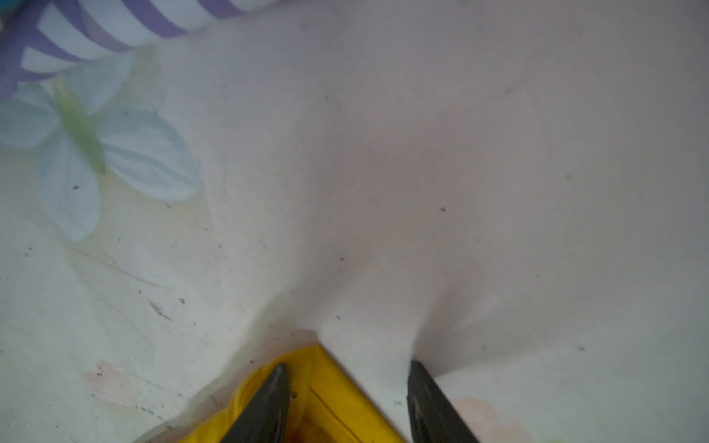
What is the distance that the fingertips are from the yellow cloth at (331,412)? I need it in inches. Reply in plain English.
From the fingertips, the distance to the yellow cloth at (331,412) comes to 0.9 inches.
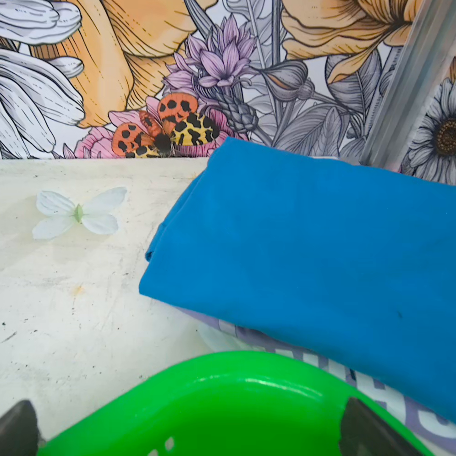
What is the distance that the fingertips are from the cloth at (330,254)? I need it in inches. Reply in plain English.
From the fingertips, the distance to the cloth at (330,254) comes to 7.3 inches.
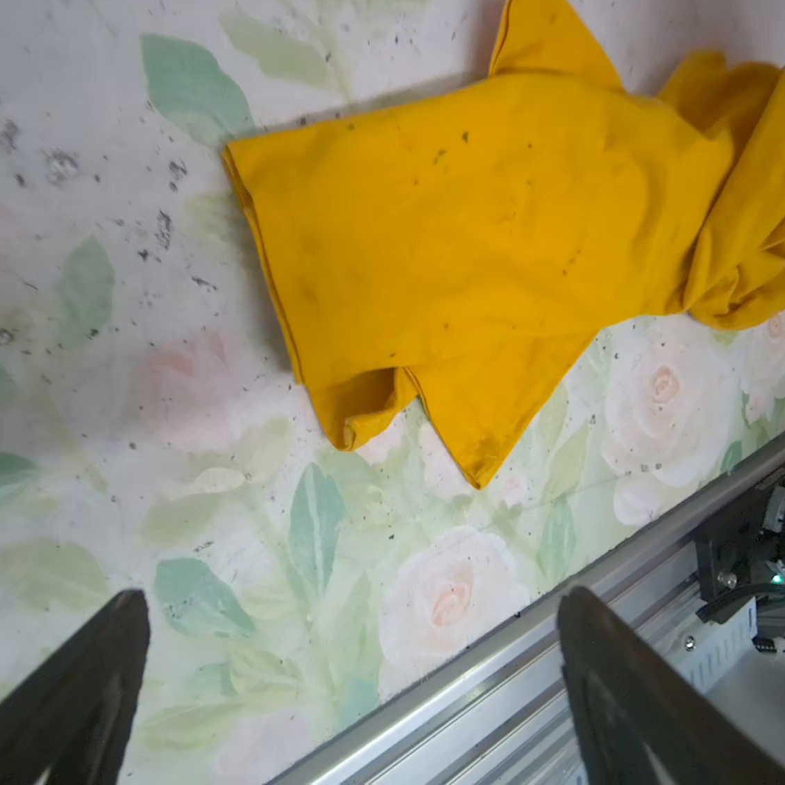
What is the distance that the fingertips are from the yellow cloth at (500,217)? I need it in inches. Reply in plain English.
From the fingertips, the distance to the yellow cloth at (500,217) comes to 7.2 inches.
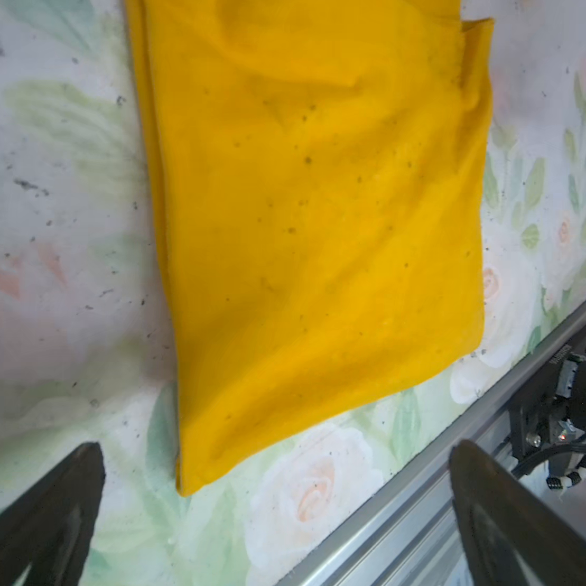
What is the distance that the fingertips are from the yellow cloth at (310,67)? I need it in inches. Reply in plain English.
From the fingertips, the distance to the yellow cloth at (310,67) comes to 5.8 inches.
